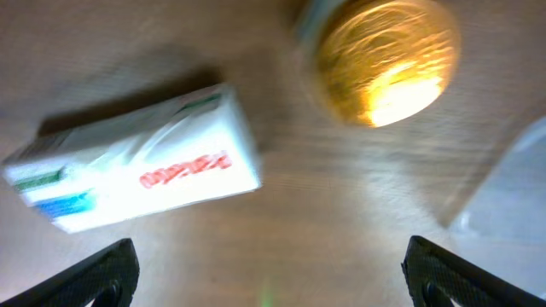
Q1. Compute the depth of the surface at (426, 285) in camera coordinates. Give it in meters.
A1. 0.082 meters.

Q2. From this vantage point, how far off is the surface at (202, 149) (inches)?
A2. 5.1 inches.

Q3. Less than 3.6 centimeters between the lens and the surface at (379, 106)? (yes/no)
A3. No.

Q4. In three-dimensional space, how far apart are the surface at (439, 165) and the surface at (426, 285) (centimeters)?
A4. 10.8 centimeters.

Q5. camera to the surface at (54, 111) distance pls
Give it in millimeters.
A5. 151 millimeters.

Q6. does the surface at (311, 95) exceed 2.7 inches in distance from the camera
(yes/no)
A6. Yes.

